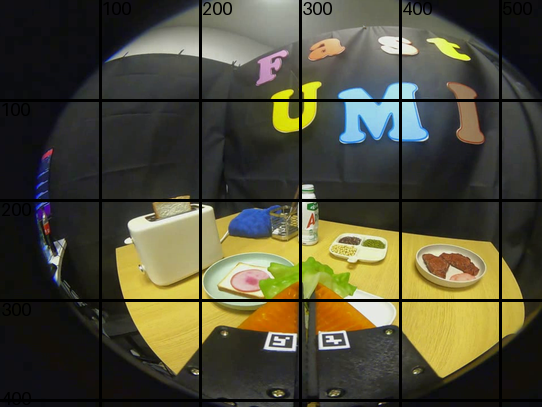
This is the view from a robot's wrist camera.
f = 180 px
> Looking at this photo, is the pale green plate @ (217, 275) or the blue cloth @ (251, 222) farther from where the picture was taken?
the blue cloth
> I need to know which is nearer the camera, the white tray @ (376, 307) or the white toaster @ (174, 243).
the white tray
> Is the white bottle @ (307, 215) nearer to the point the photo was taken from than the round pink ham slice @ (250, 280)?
no
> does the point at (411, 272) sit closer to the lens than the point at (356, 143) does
yes
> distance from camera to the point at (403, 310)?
0.206m
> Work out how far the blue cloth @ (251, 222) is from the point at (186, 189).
0.693m
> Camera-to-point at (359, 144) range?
0.608m
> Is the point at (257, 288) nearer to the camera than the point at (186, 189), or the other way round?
the point at (257, 288)
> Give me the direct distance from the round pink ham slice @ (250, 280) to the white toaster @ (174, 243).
0.189m
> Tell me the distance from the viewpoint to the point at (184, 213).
0.393m
